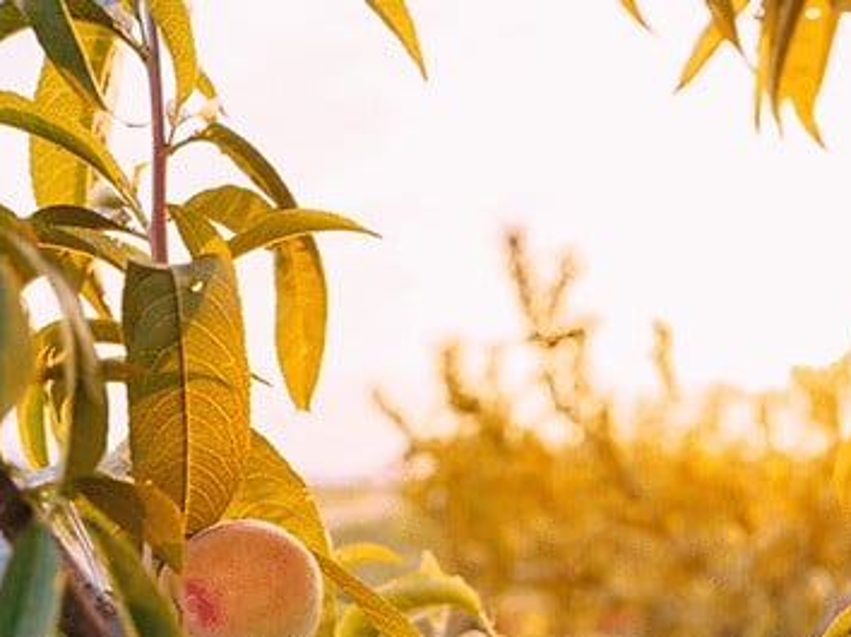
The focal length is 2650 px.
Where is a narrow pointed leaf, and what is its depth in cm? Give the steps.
Pixel: (188, 383)
Edges: (181, 265), (198, 530)
Size in the image = √((198 − 181)² + (530 − 265)²) = 266 px
Real size ≈ 10.5 cm
Distance from the camera = focal length × real size / size in the image = 2650 × 10.5 / 266 = 104.6 cm
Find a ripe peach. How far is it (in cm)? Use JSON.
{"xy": [248, 597], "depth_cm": 108.7}
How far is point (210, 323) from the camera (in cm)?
104.8
